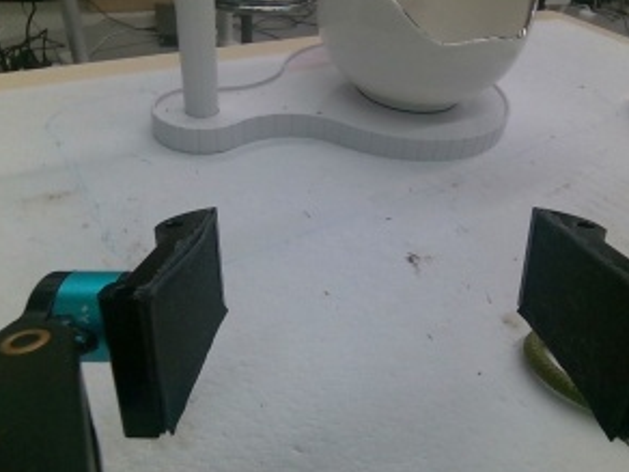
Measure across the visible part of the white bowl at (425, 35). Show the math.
True size ≈ 11.8 cm
Edge pixels: (324, 44), (522, 44)
Apparent size = 522 − 324 = 198 px
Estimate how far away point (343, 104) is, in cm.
30.9
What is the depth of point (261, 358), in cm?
17.0
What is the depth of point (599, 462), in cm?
15.5
